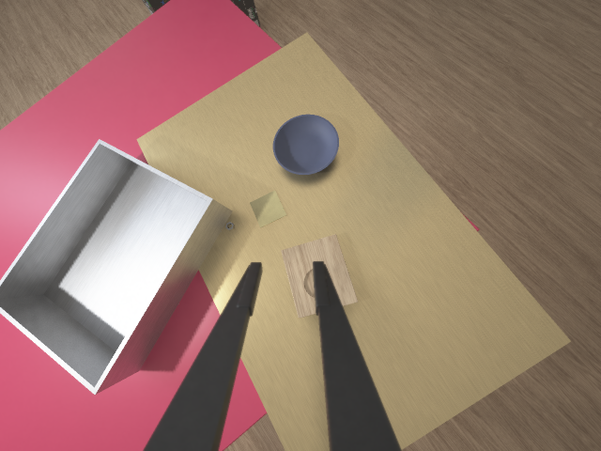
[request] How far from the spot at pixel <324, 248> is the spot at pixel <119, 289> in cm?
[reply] 35.7 centimetres
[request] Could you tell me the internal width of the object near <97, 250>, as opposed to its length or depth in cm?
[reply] 22.7 centimetres
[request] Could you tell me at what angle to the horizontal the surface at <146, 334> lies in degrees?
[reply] 90°
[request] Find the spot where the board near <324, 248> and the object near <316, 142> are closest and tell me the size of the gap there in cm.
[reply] 10.4 centimetres
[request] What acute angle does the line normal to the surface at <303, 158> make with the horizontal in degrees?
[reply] 90°
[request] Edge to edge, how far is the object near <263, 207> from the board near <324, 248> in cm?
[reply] 5.3 centimetres
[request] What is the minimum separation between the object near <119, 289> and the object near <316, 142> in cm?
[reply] 11.3 centimetres
